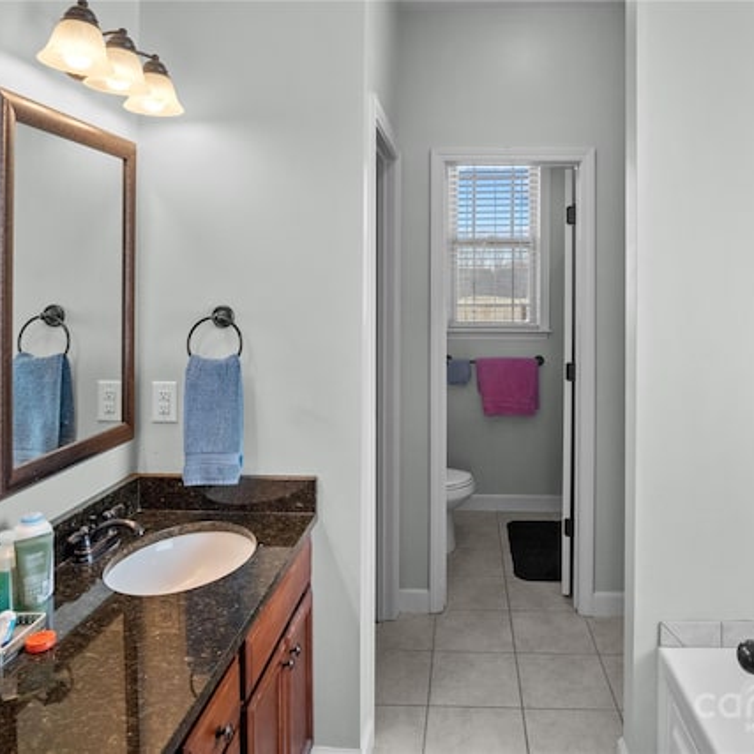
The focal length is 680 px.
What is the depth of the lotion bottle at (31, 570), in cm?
134.8
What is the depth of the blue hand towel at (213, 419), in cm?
190.2
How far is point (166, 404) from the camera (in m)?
2.021
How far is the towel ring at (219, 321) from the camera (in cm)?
199.1
